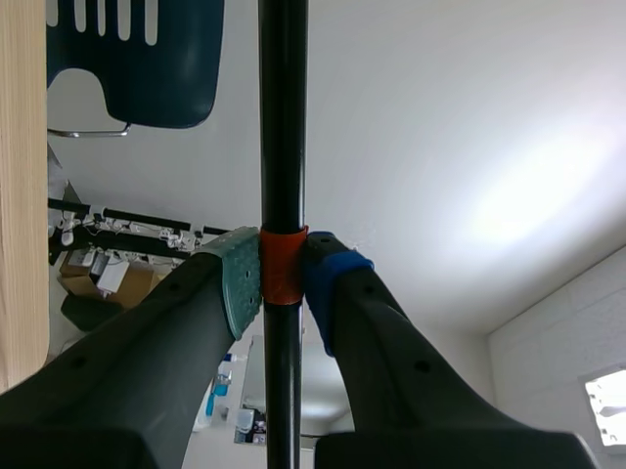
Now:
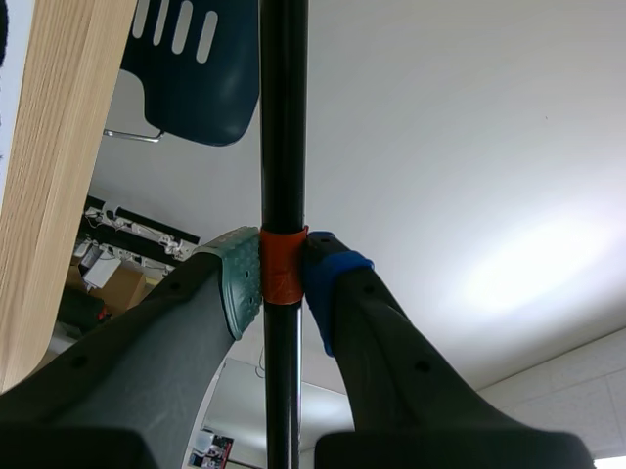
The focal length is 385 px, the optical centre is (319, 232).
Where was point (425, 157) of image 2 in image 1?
[404, 101]
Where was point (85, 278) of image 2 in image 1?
[99, 286]
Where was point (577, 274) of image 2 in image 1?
[580, 192]
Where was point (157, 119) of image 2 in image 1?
[122, 112]
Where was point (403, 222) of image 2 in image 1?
[395, 172]
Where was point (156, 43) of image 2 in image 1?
[101, 33]
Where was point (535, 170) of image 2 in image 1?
[519, 92]
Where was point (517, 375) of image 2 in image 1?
[538, 304]
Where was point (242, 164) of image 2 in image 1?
[222, 144]
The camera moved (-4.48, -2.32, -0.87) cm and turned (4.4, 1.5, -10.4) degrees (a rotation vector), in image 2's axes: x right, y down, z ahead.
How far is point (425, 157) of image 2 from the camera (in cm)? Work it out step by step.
In image 1: (404, 101)
Lens distortion: small
Without the rotation = (404, 101) rotated by (-4.4, -1.5, 10.4) degrees = (411, 150)
Shift in x = 411 - 425 = -14 px
Pixels from centre = 411 - 319 = 92 px
Depth = (focal length * move right - pixels from centre * move ahead) / shift = (385 * (-4.48) - 92 * (-0.87)) / (-14) = (-1724.8 - (-80.04)) / (-14) = -1644.76 / (-14) = 117.5 cm
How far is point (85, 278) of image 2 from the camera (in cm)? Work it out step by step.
In image 1: (99, 286)
Lens distortion: small
Without the rotation = (99, 286) rotated by (-4.4, -1.5, 10.4) degrees = (74, 275)
Shift in x = 74 - 85 = -11 px
Pixels from centre = 74 - 319 = -245 px
Depth = (focal length * move right - pixels from centre * move ahead) / shift = (385 * (-4.48) - (-245) * (-0.87)) / (-11) = (-1724.8 - 213.15) / (-11) = -1937.95 / (-11) = 176.2 cm
